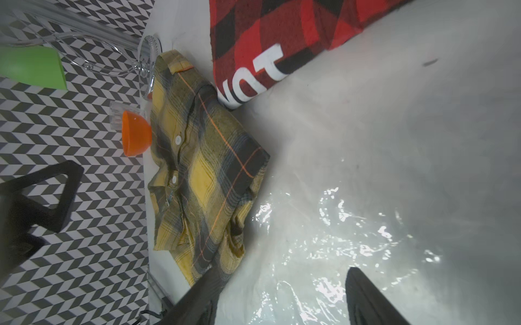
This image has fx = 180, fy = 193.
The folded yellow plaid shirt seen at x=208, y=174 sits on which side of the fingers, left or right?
Left
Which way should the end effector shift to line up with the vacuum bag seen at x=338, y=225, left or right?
Right
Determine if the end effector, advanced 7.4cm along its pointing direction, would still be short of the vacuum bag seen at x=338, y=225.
No
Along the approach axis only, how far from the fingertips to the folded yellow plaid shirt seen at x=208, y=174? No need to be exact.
11cm
